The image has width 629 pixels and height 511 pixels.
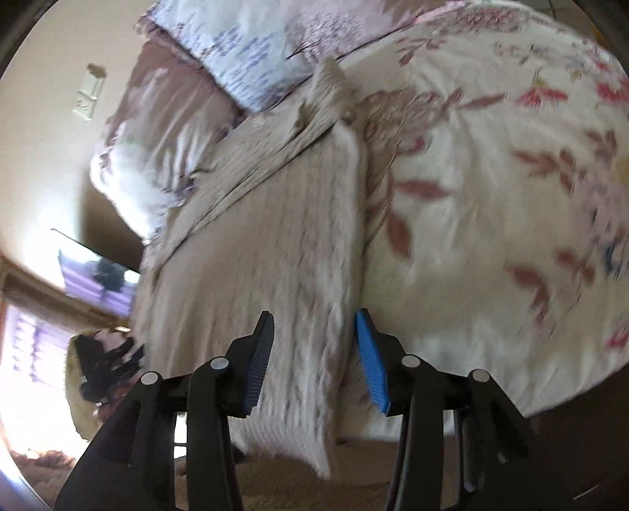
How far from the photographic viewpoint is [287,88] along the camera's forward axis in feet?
1.173

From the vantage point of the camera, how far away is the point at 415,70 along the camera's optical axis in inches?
7.04

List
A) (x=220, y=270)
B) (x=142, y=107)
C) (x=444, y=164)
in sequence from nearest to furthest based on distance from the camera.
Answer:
1. (x=444, y=164)
2. (x=220, y=270)
3. (x=142, y=107)

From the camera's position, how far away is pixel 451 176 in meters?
0.123

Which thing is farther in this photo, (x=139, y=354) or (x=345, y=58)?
(x=139, y=354)

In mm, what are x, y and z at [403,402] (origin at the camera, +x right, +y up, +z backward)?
(28, -47, -63)

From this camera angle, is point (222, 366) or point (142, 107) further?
point (142, 107)

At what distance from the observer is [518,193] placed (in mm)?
92

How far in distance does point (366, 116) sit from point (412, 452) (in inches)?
9.22

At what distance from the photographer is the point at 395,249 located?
131mm

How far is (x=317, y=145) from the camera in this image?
21.5 cm

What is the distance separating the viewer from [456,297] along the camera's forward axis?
9.9 centimetres

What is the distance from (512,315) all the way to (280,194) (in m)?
0.204

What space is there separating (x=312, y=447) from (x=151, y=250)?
75.5 centimetres

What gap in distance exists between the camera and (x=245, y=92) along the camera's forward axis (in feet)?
1.175

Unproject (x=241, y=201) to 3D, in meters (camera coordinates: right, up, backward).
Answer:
(-0.087, 0.066, -0.278)

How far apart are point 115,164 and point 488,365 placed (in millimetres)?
715

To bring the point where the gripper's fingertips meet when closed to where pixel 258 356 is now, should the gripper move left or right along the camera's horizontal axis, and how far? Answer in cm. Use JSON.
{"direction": "left", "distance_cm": 2.3}

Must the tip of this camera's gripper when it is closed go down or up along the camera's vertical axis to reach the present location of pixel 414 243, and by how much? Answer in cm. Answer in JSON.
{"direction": "up", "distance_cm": 4.4}

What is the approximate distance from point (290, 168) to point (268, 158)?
0.048 meters

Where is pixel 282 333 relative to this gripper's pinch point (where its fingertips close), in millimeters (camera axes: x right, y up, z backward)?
(-22, -15, -25)

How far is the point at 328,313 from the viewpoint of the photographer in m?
0.137

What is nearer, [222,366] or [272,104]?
[222,366]

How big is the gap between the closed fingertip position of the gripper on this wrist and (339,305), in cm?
1.6

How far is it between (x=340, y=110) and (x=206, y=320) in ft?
0.794

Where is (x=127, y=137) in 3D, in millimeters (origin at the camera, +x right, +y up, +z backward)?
(-414, 262, -369)

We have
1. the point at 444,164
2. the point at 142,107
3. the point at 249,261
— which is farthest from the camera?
the point at 142,107
